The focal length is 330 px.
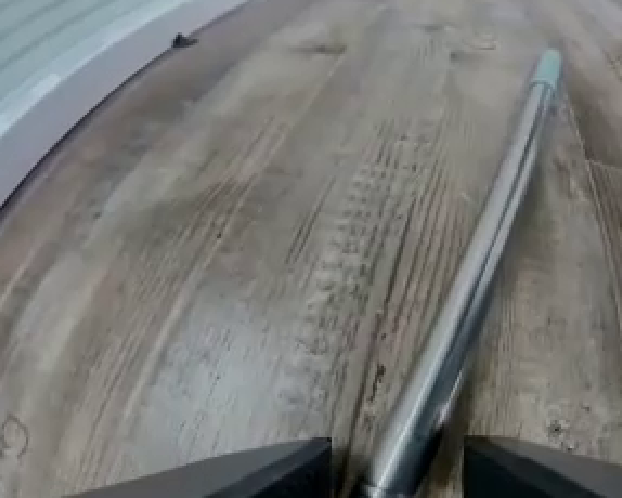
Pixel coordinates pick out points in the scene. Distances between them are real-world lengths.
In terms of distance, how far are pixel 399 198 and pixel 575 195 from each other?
0.117m

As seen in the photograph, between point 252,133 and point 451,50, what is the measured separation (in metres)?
0.229

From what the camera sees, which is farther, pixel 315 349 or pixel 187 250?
pixel 187 250

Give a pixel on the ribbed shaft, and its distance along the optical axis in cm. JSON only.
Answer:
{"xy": [449, 323], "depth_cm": 12.8}

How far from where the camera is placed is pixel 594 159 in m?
0.182

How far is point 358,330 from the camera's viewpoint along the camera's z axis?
0.448 ft

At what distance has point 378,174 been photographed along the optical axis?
0.631 feet

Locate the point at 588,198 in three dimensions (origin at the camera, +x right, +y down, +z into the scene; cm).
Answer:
(17.5, -3.8, 16.2)

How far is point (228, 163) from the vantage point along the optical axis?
21.8 centimetres

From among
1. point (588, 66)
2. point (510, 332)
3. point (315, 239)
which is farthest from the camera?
point (588, 66)

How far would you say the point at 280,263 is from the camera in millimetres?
164

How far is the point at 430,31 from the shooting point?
0.332 metres

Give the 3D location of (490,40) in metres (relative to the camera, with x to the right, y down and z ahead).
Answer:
(0.195, -0.254, 0.314)

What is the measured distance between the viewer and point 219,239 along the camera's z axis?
180 mm

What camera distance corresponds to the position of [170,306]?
16.0cm

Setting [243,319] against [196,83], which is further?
[196,83]

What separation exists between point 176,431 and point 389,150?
192 millimetres

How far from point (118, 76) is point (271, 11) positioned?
0.224 meters
